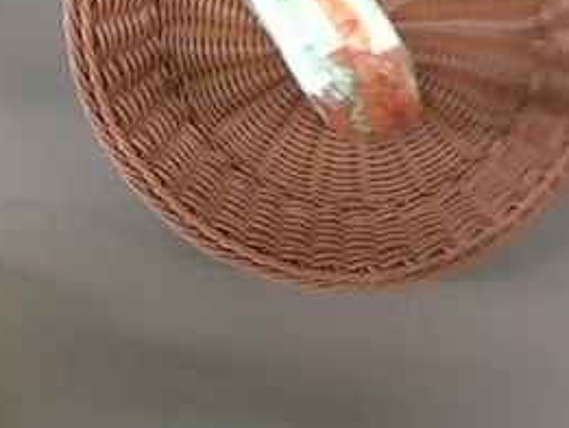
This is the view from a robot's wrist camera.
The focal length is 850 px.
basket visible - yes
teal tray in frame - no
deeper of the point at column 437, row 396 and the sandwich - the point at column 437, row 396
